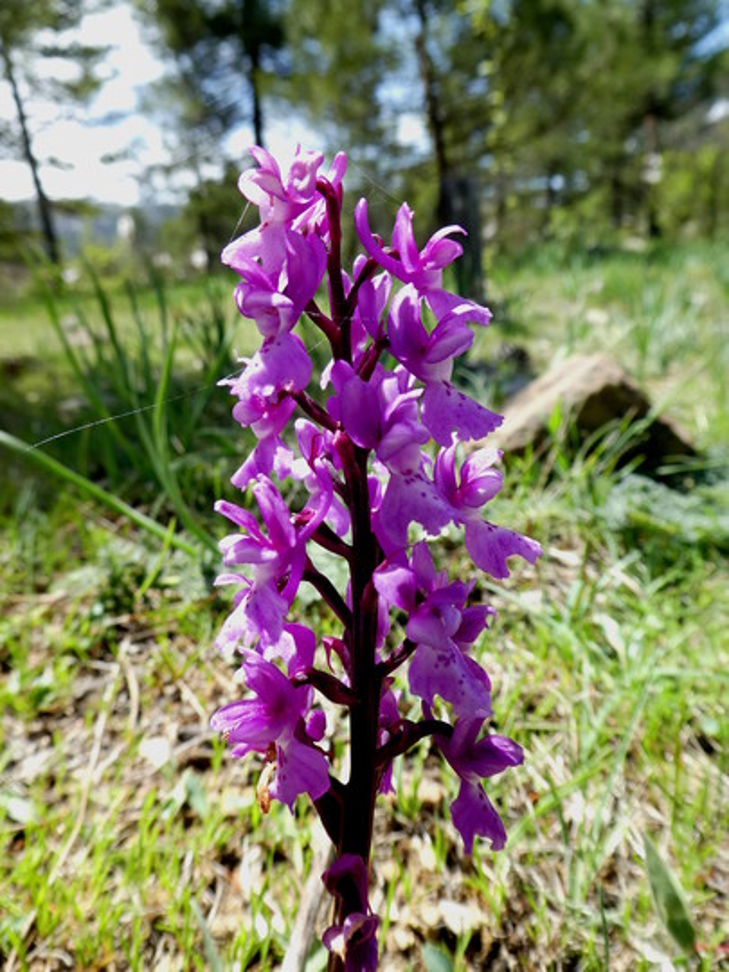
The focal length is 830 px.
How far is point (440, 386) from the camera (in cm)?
26.6
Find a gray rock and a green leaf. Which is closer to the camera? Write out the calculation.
Gray rock: at (589, 409), depth ≈ 76.8 cm
Green leaf: at (668, 899), depth ≈ 31.1 cm
Comparison: 31.1 < 76.8
Closer to the camera: green leaf
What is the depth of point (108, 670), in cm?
55.5
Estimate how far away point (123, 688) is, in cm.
54.4
